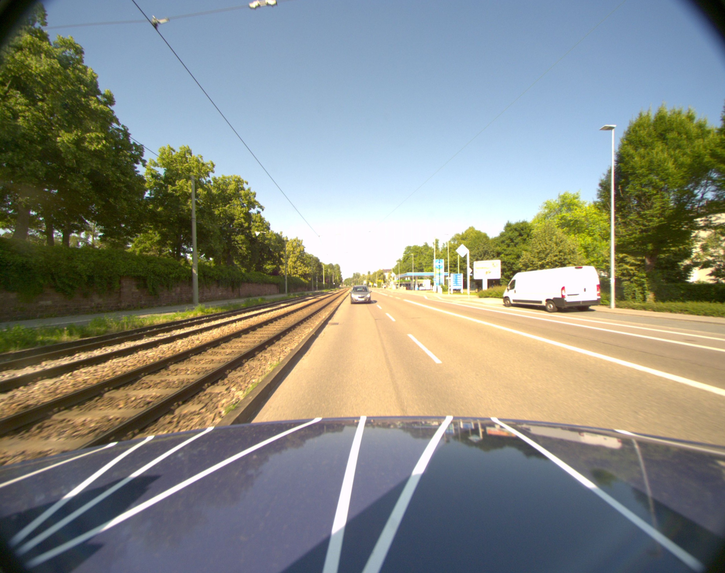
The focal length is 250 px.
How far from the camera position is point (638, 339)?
24.5ft

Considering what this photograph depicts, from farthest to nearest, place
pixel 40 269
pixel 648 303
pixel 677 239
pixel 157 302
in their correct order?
pixel 157 302 > pixel 648 303 > pixel 677 239 > pixel 40 269

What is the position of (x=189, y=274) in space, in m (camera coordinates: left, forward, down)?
(13.50, 19.75, -1.14)

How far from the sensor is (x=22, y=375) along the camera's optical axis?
528cm

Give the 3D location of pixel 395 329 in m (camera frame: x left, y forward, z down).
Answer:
(-1.20, 9.57, 1.52)

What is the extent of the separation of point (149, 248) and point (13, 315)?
22092 millimetres

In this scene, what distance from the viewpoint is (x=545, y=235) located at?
91.1 feet

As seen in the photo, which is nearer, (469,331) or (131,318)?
(469,331)

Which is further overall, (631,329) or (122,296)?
(122,296)

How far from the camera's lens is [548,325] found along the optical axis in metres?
10.1

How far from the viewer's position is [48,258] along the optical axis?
1093cm

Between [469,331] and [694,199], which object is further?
[694,199]

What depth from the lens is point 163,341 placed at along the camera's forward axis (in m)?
8.37

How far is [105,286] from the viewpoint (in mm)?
13307

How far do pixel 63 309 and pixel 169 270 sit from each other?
604 cm

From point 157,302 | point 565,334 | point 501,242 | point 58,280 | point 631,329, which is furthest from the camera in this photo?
point 501,242

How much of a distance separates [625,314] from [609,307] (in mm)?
5385

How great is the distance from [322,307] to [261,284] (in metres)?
18.9

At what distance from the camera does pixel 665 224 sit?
12.4 m

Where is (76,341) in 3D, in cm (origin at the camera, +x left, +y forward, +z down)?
(817, 723, 148)

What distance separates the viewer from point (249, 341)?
8189mm

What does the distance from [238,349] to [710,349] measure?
1223 centimetres

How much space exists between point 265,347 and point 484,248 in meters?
42.2
